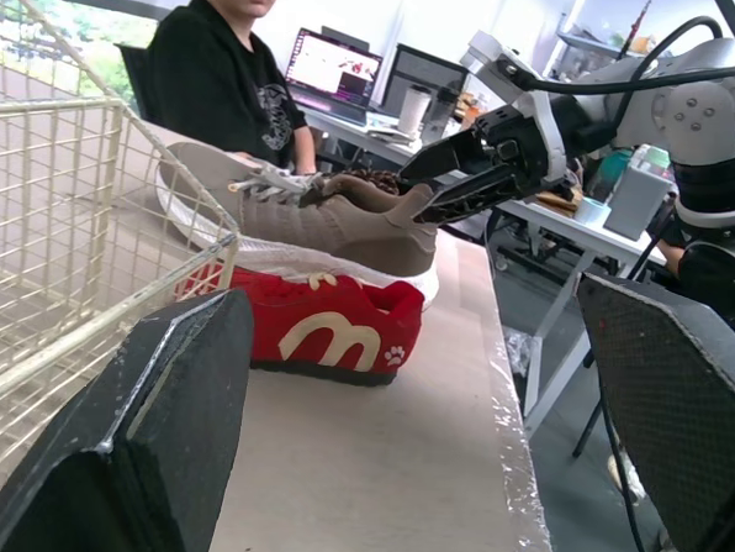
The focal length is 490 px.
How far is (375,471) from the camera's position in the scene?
25.9 cm

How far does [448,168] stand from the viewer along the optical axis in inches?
15.43

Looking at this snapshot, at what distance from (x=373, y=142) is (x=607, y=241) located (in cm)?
74.0

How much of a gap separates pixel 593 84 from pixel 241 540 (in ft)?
1.064

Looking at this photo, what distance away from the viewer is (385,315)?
0.301 metres

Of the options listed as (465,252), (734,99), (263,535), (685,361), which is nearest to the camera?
(685,361)

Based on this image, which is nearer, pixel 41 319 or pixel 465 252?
pixel 41 319

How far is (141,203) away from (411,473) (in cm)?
32.4

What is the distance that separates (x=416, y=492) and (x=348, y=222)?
0.655 ft

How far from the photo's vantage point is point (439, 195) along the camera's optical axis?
35.7cm

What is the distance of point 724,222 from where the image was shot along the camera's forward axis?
0.328 m

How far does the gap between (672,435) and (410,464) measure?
21.7 cm

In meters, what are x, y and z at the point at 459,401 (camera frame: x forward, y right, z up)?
(0.336, 0.063, -0.086)

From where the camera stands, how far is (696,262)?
34.3cm

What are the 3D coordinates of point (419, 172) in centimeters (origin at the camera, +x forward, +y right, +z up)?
(40.6, 4.4, 8.7)

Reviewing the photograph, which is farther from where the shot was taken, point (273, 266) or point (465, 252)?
point (465, 252)

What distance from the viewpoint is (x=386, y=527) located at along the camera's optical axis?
0.230m

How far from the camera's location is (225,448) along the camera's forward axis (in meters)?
0.081

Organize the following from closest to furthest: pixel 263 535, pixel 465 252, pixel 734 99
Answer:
pixel 263 535 → pixel 734 99 → pixel 465 252

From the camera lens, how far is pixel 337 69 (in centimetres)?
176.1

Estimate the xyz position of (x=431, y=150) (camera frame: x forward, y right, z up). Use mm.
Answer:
(393, 52, 102)

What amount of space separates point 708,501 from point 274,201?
0.362 metres
